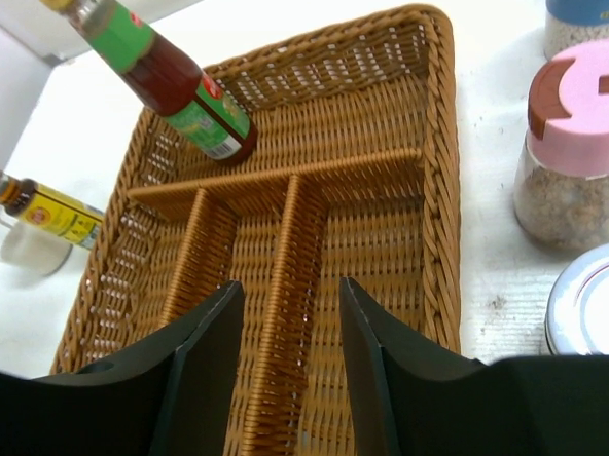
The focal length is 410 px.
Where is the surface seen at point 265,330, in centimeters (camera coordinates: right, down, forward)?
(-2.2, 6.0, 23.5)

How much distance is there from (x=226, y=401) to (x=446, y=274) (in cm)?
13.0

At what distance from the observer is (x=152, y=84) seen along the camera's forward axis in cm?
29.7

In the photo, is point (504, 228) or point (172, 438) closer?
point (172, 438)

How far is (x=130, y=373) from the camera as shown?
0.067 metres

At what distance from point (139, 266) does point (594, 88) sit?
1.148 ft

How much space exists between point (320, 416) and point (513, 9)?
1.116ft

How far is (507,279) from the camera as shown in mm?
242

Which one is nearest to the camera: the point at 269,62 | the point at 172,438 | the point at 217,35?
the point at 172,438

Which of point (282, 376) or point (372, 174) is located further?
point (372, 174)

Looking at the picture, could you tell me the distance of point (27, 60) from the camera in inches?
30.12

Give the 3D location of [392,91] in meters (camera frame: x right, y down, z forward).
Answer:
(0.071, -0.110, 0.328)

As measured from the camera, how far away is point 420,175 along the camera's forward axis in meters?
0.257

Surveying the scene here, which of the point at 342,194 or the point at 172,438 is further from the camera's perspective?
the point at 342,194

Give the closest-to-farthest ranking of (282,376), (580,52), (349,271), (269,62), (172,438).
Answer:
(172,438) < (580,52) < (282,376) < (349,271) < (269,62)

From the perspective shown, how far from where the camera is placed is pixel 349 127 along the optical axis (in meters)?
0.339

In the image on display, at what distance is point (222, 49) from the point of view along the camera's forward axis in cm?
49.4

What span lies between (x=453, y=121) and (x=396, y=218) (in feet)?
0.255

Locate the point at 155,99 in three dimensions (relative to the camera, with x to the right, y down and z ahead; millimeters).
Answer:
(-112, -97, 306)

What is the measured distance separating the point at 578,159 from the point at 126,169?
34.7cm

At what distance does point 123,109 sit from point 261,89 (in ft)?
0.886

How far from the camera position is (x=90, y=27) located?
262 millimetres

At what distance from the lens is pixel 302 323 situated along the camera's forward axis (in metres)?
0.268
